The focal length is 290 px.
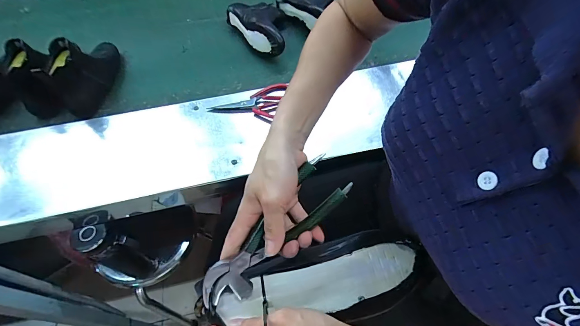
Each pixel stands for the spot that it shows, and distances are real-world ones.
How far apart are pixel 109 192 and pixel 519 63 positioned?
62.0 centimetres

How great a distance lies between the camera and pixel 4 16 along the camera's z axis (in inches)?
36.69

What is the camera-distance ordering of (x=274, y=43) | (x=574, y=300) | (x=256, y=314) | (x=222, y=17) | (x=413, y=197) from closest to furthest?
(x=574, y=300) < (x=413, y=197) < (x=256, y=314) < (x=274, y=43) < (x=222, y=17)

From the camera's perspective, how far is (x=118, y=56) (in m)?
0.819

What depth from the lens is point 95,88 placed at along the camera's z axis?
687 millimetres

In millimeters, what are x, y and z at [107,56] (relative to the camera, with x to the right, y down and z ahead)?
(-488, -283, 782)

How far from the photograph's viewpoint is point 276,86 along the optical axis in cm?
67.3

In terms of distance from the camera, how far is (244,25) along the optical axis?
31.13 inches

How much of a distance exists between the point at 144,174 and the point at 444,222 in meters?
0.541

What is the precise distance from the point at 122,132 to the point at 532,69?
2.251 feet

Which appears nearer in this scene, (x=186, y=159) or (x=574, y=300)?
(x=574, y=300)

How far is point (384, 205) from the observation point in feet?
1.580

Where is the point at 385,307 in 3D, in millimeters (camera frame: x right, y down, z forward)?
(103, 155, 312)

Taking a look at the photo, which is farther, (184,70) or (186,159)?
(184,70)

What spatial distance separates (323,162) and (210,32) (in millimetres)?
558

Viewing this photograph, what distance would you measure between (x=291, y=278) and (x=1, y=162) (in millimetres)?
663

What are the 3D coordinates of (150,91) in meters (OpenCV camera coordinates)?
(-0.358, -0.182, 0.748)

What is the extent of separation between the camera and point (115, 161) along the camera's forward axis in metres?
0.599

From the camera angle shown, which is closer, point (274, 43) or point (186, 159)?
point (186, 159)

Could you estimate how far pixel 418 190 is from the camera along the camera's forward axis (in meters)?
0.242

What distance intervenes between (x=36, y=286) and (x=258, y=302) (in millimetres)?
483

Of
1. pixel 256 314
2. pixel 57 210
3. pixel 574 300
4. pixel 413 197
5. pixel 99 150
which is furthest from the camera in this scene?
pixel 99 150

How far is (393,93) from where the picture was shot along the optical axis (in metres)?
0.663
